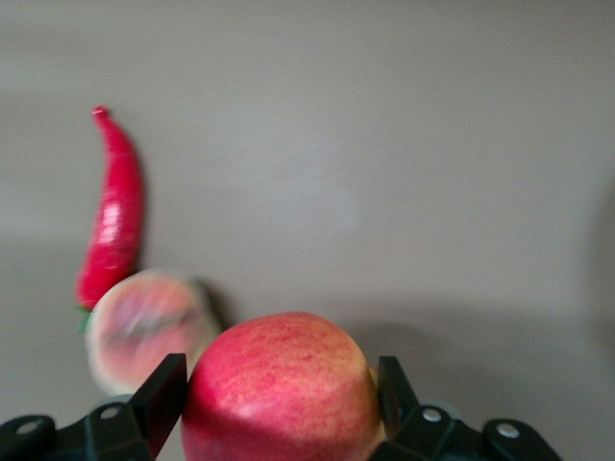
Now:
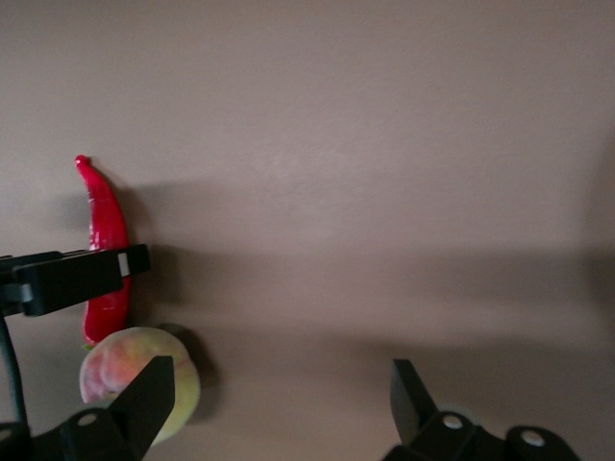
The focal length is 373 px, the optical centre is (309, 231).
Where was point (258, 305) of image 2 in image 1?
[278, 281]
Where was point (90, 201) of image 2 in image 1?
[107, 152]
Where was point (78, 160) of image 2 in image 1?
[98, 111]
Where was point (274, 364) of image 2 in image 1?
hidden
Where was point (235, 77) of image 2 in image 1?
[286, 54]
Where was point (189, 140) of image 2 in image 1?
[228, 108]
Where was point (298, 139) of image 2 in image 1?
[342, 124]
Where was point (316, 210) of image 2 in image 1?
[351, 194]
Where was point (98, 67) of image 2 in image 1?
[136, 19]
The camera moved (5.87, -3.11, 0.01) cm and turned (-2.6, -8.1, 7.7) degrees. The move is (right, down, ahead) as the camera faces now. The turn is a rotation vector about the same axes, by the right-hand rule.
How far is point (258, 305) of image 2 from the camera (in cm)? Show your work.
Same point in image 1: (278, 281)
Lens distortion: small
With the camera's turn undone = (278, 281) rotated by (2.6, 8.1, -7.7) degrees = (337, 264)
Disparity in x = 337 - 258 = 79 px
Pixels from centre = 337 - 309 = 28 px
Depth = (focal length × move right - pixels from centre × move ahead) / disparity = (373 × 5.87 - 28 × 0.01) / 79 = (2189.51 - 0.28) / 79 = 2189.23 / 79 = 27.7 cm
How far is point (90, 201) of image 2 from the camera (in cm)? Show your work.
Same point in image 1: (107, 152)
Lens distortion: small
With the camera's turn undone = (107, 152) rotated by (2.6, 8.1, -7.7) degrees = (160, 163)
Disparity in x = 160 - 90 = 70 px
Pixels from centre = 160 - 309 = -149 px
Depth = (focal length × move right - pixels from centre × move ahead) / disparity = (373 × 5.87 - (-149) × 0.01) / 70 = (2189.51 - (-1.49)) / 70 = 2191 / 70 = 31.3 cm
